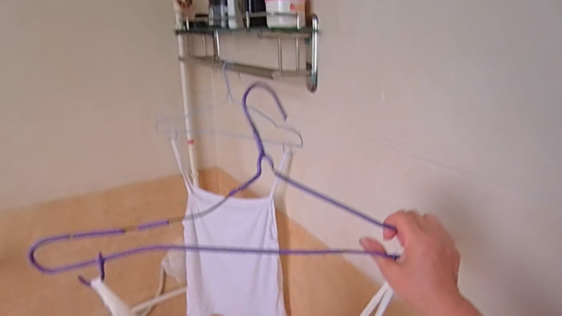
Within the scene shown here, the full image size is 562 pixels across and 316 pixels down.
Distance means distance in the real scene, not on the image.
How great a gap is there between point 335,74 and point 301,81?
10.7 cm

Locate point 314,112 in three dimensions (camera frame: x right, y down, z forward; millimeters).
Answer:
(80, -105, 760)

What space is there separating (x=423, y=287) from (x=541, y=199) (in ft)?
0.733

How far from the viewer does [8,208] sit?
1017mm

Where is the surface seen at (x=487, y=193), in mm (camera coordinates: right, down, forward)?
(310, 53, 466)

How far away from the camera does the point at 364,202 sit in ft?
2.276

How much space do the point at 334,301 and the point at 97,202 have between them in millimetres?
805

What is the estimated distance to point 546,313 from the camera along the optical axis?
438 mm

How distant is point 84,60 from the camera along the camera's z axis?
112.5 cm

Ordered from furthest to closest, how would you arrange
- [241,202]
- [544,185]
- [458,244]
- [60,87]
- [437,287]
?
[60,87] → [241,202] → [458,244] → [544,185] → [437,287]

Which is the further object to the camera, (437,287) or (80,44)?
(80,44)

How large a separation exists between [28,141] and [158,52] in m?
0.481

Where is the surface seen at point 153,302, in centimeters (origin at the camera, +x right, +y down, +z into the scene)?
(-48.3, 55.6, 129.9)

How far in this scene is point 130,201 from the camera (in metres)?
1.164

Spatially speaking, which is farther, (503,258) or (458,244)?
(458,244)

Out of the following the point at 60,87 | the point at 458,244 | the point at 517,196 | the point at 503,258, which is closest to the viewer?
the point at 517,196

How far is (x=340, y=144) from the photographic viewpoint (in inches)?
28.06

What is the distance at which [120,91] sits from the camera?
1199 mm

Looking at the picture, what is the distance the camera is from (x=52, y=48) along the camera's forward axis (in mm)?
1069

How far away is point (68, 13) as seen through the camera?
3.497ft

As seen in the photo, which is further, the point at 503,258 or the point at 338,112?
the point at 338,112

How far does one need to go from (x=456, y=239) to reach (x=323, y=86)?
0.404 m

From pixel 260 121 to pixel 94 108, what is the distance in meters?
0.631
